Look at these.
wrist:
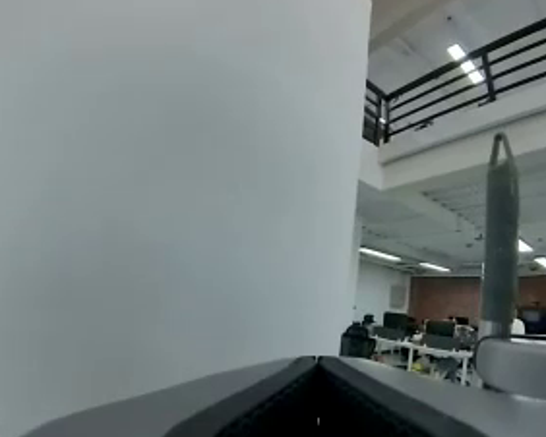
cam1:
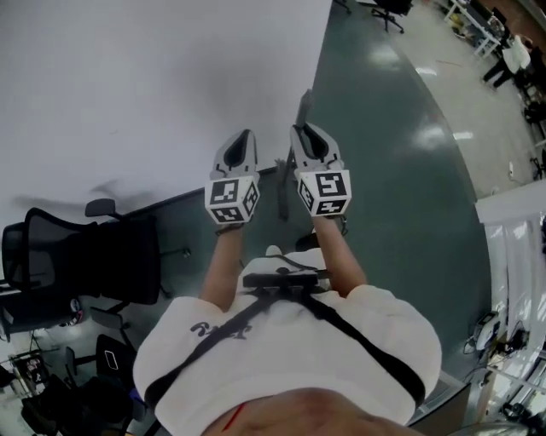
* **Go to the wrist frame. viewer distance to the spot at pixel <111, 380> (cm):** 31.7
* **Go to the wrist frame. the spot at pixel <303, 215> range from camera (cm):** 48.8
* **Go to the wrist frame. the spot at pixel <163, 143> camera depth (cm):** 38.9
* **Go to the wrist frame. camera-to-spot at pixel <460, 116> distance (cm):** 203.6
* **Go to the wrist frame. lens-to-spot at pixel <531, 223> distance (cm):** 315.1
